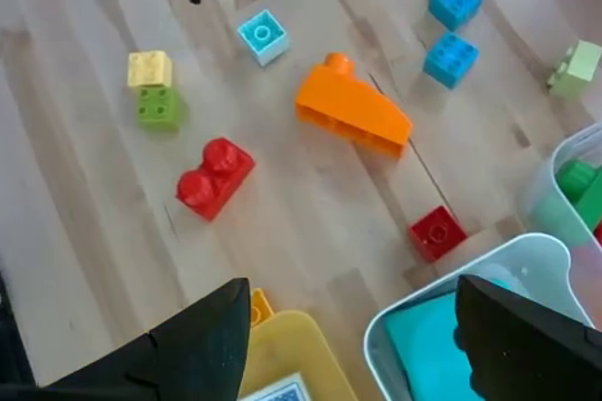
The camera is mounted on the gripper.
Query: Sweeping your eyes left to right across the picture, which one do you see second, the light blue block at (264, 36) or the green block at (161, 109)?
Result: the light blue block
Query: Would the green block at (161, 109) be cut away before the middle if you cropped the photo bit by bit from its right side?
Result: no
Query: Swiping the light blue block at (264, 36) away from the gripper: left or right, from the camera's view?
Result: left
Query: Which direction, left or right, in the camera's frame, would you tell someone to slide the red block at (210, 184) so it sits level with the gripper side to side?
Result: right
